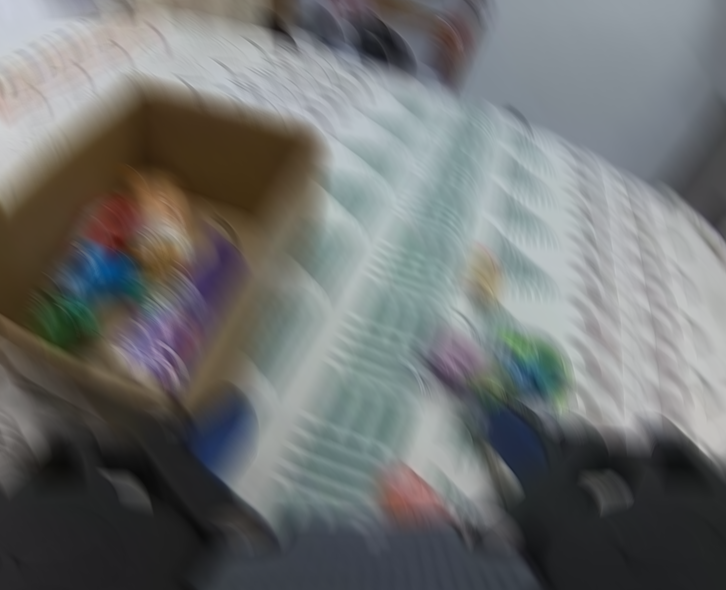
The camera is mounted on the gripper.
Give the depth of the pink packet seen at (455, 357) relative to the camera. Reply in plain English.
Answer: I'd say 266 mm.
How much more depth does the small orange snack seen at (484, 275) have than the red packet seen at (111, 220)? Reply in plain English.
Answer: Looks like 82 mm.
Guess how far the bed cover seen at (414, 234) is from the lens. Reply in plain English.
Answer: Around 368 mm.
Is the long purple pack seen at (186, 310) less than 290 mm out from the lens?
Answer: yep
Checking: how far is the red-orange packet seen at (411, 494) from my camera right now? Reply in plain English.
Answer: It's 213 mm away.
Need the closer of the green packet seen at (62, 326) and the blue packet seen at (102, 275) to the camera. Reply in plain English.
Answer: That's the green packet.
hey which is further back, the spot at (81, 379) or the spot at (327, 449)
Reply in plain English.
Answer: The spot at (327, 449) lies farther out.
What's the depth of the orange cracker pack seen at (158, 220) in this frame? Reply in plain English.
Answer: About 259 mm.
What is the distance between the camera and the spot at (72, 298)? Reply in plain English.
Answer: 213 mm or so.
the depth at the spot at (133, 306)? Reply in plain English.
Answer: Roughly 229 mm.
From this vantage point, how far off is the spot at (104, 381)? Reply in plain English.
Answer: Roughly 132 mm.
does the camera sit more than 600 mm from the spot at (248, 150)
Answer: nope
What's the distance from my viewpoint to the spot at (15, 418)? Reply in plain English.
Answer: About 191 mm from the camera.
